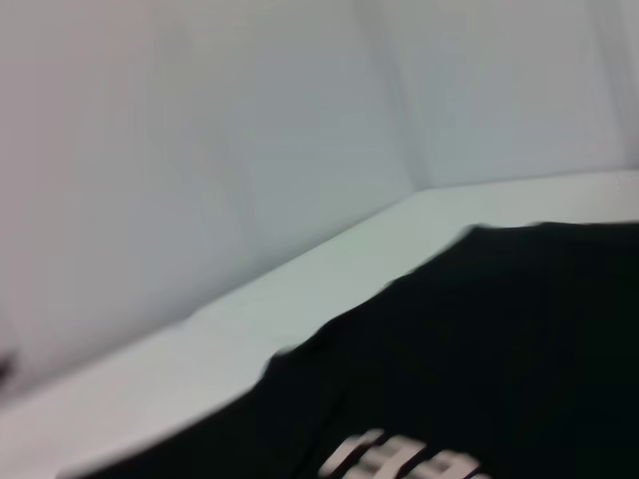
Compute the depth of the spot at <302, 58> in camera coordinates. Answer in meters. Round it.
The camera is 0.96 m from the spot at <302, 58>.

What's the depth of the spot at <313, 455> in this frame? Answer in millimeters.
Roughly 424 mm from the viewpoint.

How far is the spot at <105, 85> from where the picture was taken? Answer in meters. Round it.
The spot at <105, 85> sits about 0.77 m away.

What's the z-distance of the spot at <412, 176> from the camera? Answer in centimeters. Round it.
115 cm, roughly.

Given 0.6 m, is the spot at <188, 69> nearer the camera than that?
nope

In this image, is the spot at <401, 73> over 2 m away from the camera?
nope

